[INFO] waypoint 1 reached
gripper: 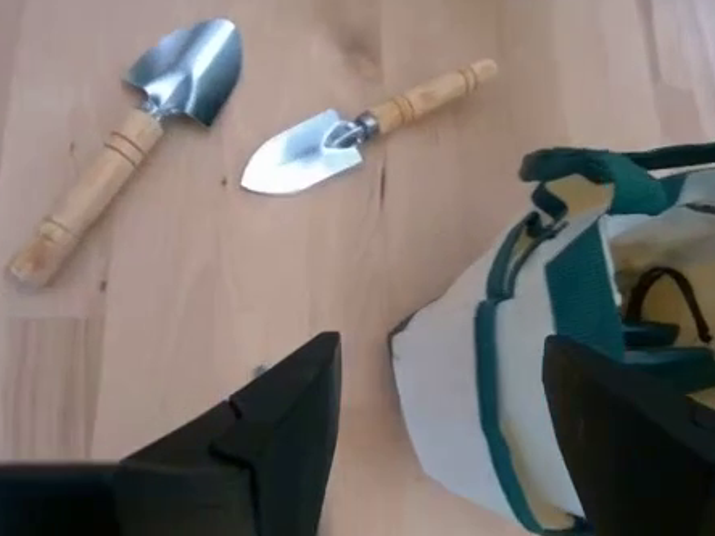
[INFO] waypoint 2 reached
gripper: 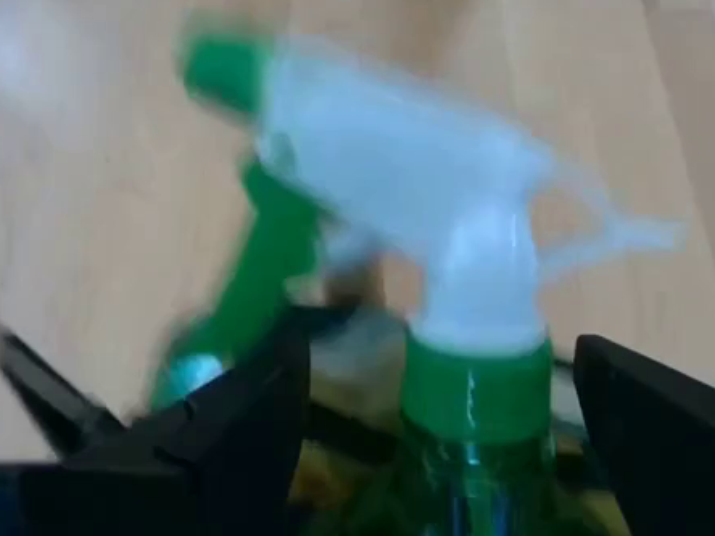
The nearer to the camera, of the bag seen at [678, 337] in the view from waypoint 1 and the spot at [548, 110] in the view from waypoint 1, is the bag seen at [678, 337] in the view from waypoint 1.
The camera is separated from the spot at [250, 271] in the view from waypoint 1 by 27 centimeters.
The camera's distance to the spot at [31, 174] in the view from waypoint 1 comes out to 25 centimeters.
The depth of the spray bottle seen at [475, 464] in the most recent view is 9 centimeters.
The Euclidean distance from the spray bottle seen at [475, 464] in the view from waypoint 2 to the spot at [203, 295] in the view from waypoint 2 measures 21 centimeters.
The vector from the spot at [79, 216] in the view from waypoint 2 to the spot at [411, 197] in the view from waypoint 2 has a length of 26 centimeters.
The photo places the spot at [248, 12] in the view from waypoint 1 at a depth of 30 centimeters.
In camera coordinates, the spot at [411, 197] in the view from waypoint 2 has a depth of 10 centimeters.
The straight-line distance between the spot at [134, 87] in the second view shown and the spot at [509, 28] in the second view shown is 24 centimeters.
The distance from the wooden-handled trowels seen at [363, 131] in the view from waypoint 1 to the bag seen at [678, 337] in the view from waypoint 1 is 22 centimeters.
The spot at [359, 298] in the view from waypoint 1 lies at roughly 28 centimeters from the camera.
